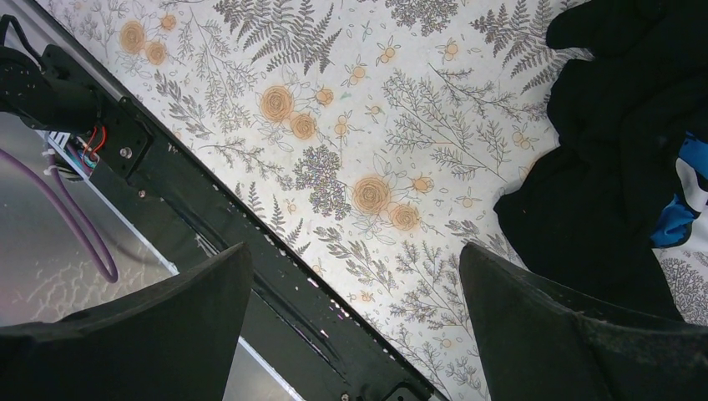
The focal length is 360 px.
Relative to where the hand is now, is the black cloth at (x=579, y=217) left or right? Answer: right
